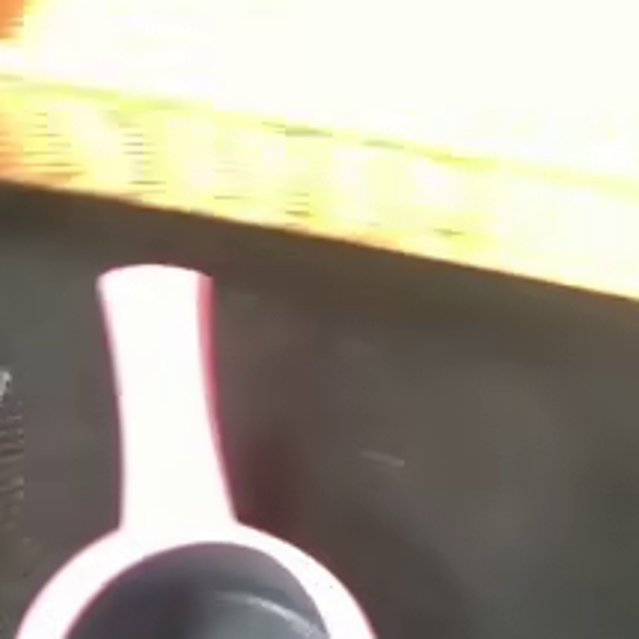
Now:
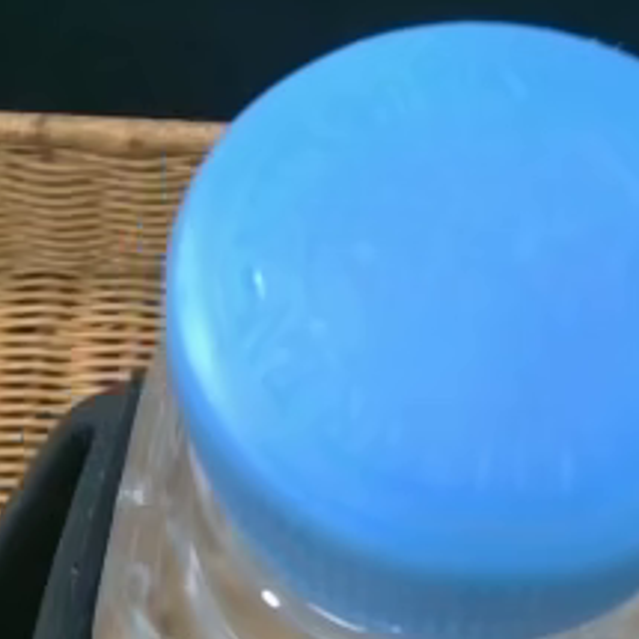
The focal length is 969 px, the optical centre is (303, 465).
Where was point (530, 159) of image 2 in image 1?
out of view
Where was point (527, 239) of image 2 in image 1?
out of view
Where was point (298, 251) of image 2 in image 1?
out of view
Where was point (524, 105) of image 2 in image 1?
out of view
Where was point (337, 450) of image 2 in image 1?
out of view
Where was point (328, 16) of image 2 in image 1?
out of view
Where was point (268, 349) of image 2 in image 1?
out of view
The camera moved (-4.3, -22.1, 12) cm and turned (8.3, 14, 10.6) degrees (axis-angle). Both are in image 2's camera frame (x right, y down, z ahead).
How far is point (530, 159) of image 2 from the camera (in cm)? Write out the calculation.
Same point in image 1: out of view, so can't triangulate
Depth by eye ~ 7.3 cm
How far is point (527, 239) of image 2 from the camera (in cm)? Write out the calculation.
Same point in image 1: out of view, so can't triangulate
Depth by eye ~ 7.1 cm
